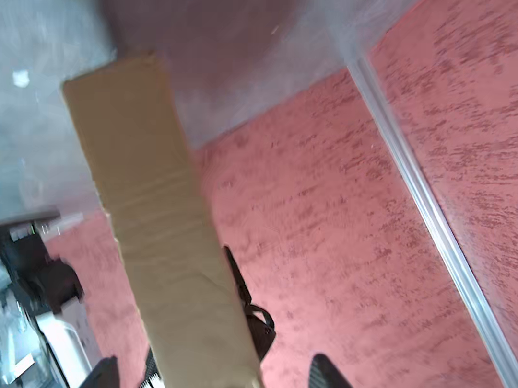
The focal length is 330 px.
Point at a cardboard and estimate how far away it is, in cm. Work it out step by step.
Location: (119, 99)
Edge pixels: (120, 253), (211, 221)
Size in the image = sqrt((211 - 120)^2 + (253 - 221)^2) = 96 px
Actual size ≈ 4.0 cm
Depth = focal length * actual size / size in the image = 330 * 4.0 / 96 = 13.8 cm
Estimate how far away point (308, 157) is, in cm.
83.9
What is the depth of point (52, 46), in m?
0.182
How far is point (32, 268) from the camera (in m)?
0.513
